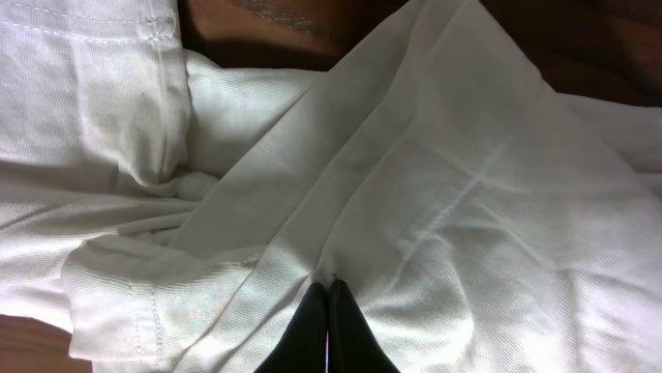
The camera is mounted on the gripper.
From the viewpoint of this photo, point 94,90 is 10.6 cm away.
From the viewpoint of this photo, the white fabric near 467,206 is 10.1 cm away.
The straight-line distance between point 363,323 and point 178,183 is 7.9 cm.
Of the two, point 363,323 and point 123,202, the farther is point 123,202.
